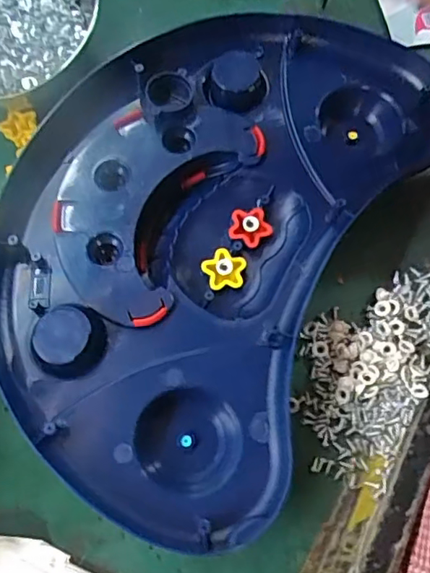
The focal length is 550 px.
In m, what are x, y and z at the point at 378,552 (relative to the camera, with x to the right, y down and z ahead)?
(0.091, 0.148, 0.312)

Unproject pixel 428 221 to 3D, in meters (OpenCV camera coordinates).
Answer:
(0.146, -0.044, 0.385)

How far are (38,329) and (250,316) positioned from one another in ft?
0.40

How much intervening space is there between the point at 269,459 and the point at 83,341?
0.389 feet

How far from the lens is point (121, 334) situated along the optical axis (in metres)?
0.32

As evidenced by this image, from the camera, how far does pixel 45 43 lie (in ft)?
1.22

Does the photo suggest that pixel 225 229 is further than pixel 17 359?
Yes

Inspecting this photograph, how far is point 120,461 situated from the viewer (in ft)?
0.97

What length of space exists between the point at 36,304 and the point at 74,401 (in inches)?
2.44

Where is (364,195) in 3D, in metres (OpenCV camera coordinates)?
(0.090, -0.055, 0.339)

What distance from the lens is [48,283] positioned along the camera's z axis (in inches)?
12.88

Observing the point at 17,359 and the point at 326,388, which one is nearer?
the point at 17,359

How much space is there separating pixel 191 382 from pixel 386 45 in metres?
0.26

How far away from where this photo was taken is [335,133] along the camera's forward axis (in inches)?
15.43

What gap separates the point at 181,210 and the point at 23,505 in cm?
20.3

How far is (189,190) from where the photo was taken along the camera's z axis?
0.37 meters

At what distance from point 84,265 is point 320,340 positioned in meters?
0.15

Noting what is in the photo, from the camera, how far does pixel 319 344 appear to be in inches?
13.85

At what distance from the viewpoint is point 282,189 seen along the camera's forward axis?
1.165ft

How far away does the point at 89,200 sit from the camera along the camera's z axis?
34.1 cm
